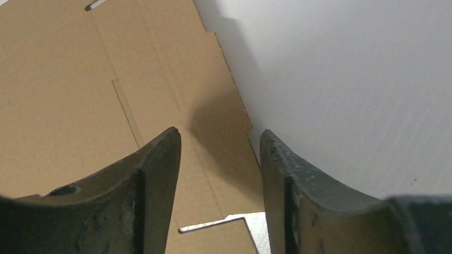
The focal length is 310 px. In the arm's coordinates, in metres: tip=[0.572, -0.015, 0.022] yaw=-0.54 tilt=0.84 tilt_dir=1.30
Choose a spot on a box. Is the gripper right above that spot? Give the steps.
Box: pixel (35, 87)
Spot straight below the gripper: (222, 130)
Gap right in the image ≈ -0.125 m
Gap up in the image ≈ 0.017 m
Image right, in the arm's axes = (cos(yaw), sin(yaw)) = (cos(-0.54), sin(-0.54)) = (0.858, -0.514)
Image up, in the arm's axes = (-sin(yaw), cos(yaw)) = (0.514, 0.858)
Move = gap right * image right + gap up * image up = -0.125 * (0.858, -0.514) + 0.017 * (0.514, 0.858) = (-0.099, 0.079) m
Goal = tip + move = (0.572, -0.015) + (-0.099, 0.079) = (0.473, 0.064) m
Distance to move = sqrt((-0.099)^2 + 0.079^2) = 0.127 m
Lined up (within 0.02 m)? 0.127 >= 0.02, so no
